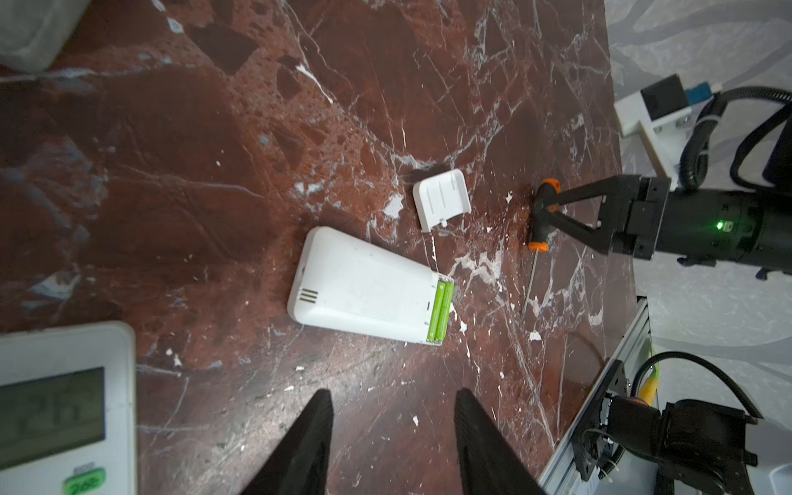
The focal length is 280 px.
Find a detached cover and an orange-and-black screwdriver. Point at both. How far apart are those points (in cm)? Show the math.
Detached cover: at (442, 196), depth ≈ 22.8 cm
Orange-and-black screwdriver: at (537, 246), depth ≈ 31.4 cm
Offset across the image ≈ 12.8 cm
Depth offset = 31.4 − 22.8 = 8.6 cm
Distance = √(offset across the image² + depth offset²) = √(12.8² + 8.6²) = 15.4 cm
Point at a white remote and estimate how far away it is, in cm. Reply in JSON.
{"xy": [364, 295], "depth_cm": 17.6}
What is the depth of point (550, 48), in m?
0.368
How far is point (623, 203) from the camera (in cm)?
23.8
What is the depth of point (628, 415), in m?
0.395
